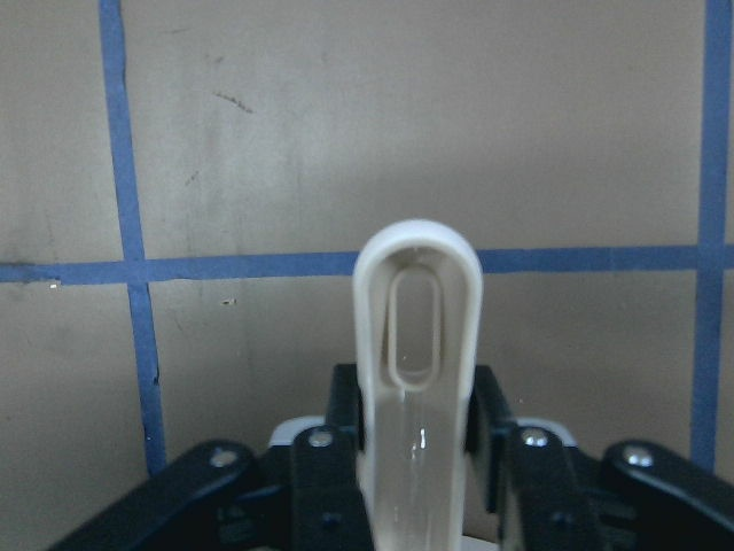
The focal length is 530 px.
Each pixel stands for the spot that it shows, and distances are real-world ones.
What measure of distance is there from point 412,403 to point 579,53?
149 millimetres

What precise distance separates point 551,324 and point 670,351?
0.152ft

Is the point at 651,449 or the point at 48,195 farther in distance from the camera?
the point at 48,195

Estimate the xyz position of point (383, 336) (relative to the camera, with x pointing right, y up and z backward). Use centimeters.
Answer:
(0.3, -1.7, -14.2)

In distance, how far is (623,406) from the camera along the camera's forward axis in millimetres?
210

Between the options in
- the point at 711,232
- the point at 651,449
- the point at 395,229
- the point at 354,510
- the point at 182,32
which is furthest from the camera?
the point at 182,32

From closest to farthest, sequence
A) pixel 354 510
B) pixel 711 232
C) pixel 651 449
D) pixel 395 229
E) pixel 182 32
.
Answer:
pixel 354 510 → pixel 651 449 → pixel 395 229 → pixel 711 232 → pixel 182 32

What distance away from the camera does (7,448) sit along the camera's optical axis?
9.79 inches

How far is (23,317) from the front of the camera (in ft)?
0.795

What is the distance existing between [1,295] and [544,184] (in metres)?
0.245

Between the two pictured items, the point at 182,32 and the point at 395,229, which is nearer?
the point at 395,229

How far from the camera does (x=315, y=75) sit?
216mm

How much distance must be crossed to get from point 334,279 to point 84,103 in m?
0.134

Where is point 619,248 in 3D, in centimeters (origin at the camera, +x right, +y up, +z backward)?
(9.6, 1.0, -20.6)

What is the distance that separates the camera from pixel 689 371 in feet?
0.677

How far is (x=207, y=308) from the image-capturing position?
0.754 feet

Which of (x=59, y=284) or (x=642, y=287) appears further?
(x=59, y=284)

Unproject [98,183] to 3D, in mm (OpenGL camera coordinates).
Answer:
(-120, 40, -232)

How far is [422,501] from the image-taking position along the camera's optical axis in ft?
0.501

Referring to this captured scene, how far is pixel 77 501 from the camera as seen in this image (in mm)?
245

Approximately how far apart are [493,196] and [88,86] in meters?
0.179

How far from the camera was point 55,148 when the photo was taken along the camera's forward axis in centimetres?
23.4

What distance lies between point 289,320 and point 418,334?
5.5 centimetres
